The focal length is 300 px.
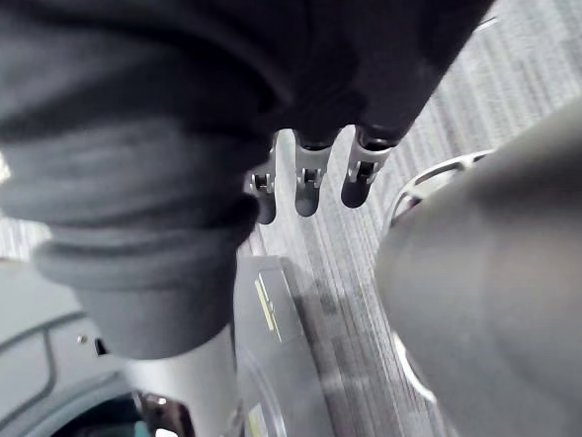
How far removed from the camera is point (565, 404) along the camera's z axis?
0.271 feet

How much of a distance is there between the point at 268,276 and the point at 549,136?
0.527m

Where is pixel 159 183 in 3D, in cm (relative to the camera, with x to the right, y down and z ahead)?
(-2.0, -0.5, 4.6)

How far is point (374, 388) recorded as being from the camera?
585 millimetres

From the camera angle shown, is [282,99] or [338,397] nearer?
[282,99]

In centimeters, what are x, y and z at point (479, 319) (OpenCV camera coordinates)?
(6.9, 3.7, 10.9)

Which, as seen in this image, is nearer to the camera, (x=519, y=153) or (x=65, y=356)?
(x=519, y=153)

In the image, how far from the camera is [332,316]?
622mm

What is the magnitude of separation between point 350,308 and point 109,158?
613 mm

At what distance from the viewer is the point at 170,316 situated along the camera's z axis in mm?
54

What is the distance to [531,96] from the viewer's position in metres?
0.482

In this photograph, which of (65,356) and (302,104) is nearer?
(302,104)

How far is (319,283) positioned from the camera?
63.6 centimetres

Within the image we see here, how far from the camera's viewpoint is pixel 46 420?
0.739 ft

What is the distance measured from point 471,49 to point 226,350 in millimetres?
630

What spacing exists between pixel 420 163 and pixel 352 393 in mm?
475

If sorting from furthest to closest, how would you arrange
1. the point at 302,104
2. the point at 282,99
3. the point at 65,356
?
the point at 65,356, the point at 302,104, the point at 282,99

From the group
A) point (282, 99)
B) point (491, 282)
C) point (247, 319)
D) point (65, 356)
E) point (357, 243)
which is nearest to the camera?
point (282, 99)

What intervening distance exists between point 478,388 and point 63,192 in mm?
142

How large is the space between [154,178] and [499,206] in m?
0.117

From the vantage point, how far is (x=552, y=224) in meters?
0.092

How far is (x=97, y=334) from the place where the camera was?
0.944ft

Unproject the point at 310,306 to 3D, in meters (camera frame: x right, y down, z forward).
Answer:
(0.044, 0.195, 0.644)
